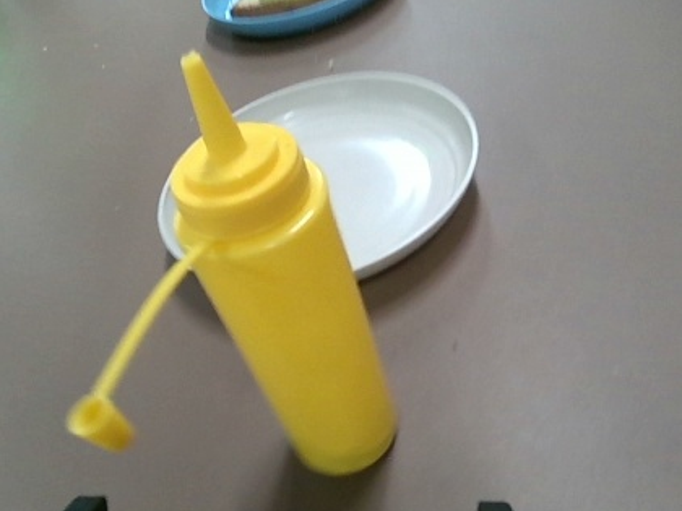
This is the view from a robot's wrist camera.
100 cm — is the surface at x=26, y=266 closer than that to the camera? Yes or no?
Answer: Yes
does the camera sit more than 60 cm from the surface at x=582, y=143
Yes or no?
Answer: No
how far away is the surface at x=595, y=417 from the camera in this shot
Answer in centimetres. Leave out the unit.
Answer: 25.5
Compute the depth of the surface at x=268, y=49 in camera coordinates. Answer in centimetres. Leave out the unit.
Answer: 57.0
Which one is more distant from the lens: the surface at x=294, y=274 or the surface at x=250, y=435?
Answer: surface at x=250, y=435
What depth does the camera see the surface at x=371, y=309 at? Answer in centimetres. Leave out the unit.
Answer: 32.6
Tell me how far it is between the surface at x=26, y=266 and the surface at x=371, y=309. Answer in centimetres. Leave out the unit.
Answer: 25.1
